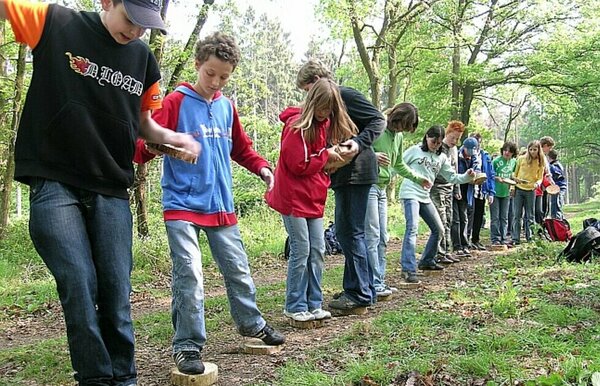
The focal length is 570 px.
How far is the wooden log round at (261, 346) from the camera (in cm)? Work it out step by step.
Opposite edges: (242, 344), (281, 349)
Real size: about 28.3 cm
Size in the image = sqrt((281 - 242)^2 + (349 - 344)^2) = 39 px
Depth = focal length * real size / size in the image = 570 * 28.3 / 39 = 413.6 cm
